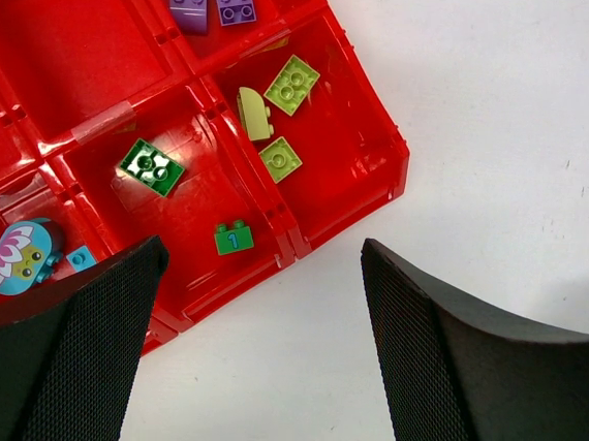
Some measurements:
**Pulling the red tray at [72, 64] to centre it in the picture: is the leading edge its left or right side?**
Right.

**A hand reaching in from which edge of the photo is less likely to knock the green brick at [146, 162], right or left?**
Right.

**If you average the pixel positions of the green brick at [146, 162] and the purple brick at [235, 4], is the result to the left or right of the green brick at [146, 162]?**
Right.

